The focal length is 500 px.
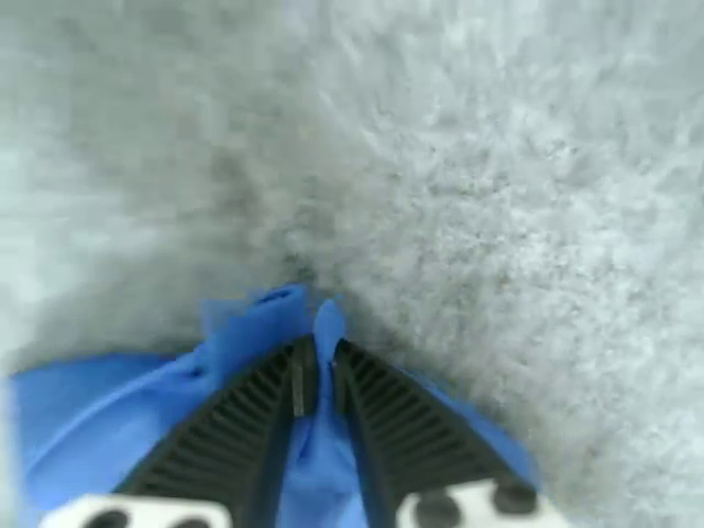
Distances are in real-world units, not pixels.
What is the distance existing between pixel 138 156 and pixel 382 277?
0.076 metres

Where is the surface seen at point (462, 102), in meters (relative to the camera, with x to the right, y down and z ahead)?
(0.029, -0.042, 0.128)

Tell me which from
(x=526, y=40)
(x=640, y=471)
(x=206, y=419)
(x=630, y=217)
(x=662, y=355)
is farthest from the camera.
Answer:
(x=640, y=471)

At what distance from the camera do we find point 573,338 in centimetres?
16.0

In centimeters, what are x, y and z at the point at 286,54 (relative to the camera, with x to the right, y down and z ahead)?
(-1.6, -5.2, 12.2)

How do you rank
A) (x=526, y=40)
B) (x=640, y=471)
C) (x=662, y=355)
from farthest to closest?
1. (x=640, y=471)
2. (x=662, y=355)
3. (x=526, y=40)

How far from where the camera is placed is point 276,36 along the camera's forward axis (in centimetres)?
12.0

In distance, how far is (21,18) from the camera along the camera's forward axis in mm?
118

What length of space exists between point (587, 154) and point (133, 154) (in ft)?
0.401

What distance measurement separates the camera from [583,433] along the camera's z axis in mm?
177

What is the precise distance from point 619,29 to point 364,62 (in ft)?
0.205

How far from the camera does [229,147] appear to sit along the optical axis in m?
0.133

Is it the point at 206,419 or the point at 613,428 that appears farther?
the point at 613,428

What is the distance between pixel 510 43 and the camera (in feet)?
0.400

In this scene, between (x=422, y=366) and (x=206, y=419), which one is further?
(x=422, y=366)

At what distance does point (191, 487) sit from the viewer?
0.081m

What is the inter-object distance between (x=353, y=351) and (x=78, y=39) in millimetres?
102

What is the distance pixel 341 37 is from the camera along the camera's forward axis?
121mm

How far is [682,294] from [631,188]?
0.136ft

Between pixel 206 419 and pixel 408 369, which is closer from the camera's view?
pixel 206 419

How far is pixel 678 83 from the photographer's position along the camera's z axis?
0.127 meters

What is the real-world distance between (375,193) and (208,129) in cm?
4.8

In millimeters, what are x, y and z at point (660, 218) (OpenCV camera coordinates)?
(89, -13, 143)
